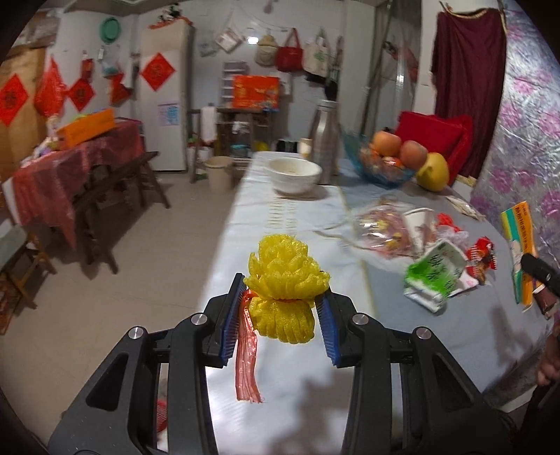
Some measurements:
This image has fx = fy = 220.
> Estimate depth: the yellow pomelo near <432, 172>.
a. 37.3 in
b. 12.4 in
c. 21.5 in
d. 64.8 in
c
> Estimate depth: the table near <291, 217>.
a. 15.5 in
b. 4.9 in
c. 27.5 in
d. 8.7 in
a
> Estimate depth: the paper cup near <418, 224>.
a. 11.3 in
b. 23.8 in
a
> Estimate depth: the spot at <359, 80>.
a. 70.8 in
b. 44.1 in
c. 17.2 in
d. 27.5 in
a
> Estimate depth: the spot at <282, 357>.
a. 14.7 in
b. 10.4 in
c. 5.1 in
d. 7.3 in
d
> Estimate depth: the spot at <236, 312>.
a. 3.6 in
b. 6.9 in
a
